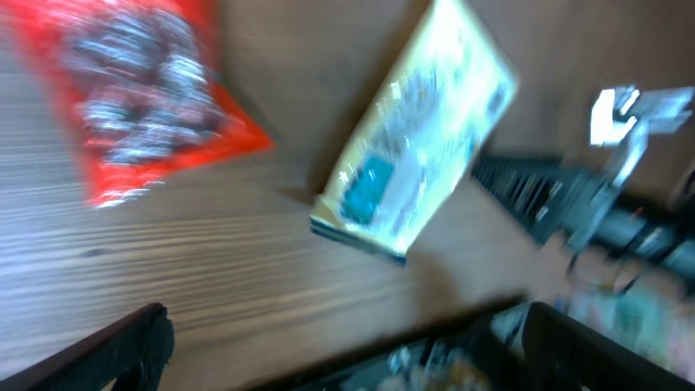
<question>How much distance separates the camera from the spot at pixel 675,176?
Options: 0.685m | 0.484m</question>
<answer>0.685m</answer>
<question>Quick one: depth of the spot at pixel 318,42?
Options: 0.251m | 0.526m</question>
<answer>0.251m</answer>
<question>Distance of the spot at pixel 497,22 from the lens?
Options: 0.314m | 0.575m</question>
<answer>0.314m</answer>
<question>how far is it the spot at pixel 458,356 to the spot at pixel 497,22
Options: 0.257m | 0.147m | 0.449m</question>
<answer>0.449m</answer>
